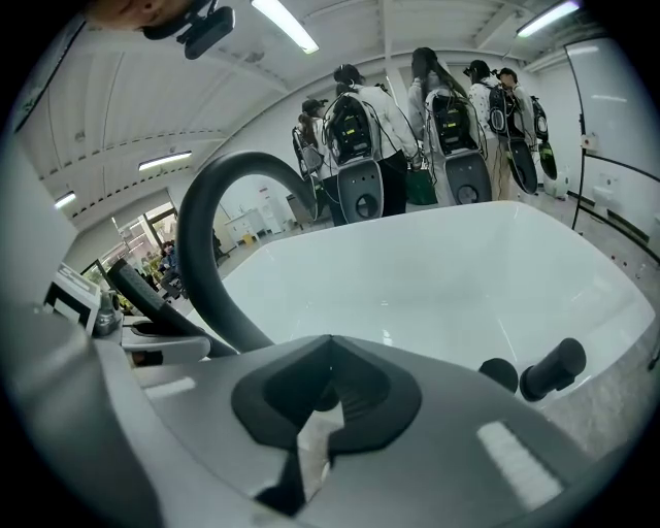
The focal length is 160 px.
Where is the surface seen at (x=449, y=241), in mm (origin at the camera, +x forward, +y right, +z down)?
(600, 513, -90)

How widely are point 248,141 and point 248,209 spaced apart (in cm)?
166.7

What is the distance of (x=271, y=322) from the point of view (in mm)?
795

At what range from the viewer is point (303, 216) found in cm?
296.1

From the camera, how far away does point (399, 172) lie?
0.90 metres

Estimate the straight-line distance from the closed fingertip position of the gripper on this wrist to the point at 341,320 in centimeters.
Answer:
75.1

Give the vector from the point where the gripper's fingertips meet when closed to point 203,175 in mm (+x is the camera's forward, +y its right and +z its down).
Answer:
(-13, -96, -121)

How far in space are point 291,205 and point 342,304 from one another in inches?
100.40

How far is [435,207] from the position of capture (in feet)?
6.92

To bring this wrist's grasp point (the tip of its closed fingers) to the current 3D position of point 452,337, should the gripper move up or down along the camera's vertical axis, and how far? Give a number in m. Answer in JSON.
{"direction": "down", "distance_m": 0.275}

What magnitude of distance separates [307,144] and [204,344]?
1509mm

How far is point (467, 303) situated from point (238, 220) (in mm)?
4442

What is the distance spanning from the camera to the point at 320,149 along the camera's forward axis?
115.7 cm

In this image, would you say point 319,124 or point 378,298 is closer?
point 378,298

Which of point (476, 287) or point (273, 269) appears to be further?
point (273, 269)

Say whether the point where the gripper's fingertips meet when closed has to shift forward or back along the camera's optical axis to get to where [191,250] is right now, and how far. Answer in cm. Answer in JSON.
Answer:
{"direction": "back", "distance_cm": 1.9}

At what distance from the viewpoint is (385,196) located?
0.96m

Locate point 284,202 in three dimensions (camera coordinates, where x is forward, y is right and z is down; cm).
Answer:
(337.0, -113.6, -136.5)

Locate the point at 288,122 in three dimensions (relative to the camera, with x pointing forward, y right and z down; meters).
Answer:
(2.379, -0.885, -2.728)

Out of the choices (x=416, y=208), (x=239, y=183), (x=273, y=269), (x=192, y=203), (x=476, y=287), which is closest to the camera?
(x=192, y=203)

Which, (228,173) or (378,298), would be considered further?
(378,298)

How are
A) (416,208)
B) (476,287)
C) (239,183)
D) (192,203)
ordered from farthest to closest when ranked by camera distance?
(239,183) > (416,208) > (476,287) > (192,203)

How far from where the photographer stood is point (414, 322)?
67.3 centimetres

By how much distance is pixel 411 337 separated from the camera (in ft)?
2.03

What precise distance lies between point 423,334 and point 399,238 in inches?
17.67

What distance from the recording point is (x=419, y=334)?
618 mm

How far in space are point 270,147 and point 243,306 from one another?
134.04 inches
